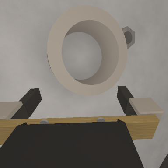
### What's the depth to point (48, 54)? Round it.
~11 cm

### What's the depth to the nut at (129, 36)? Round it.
~18 cm

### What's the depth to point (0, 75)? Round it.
~14 cm

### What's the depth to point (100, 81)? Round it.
~14 cm

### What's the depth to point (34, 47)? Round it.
~14 cm

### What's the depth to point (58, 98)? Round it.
~17 cm

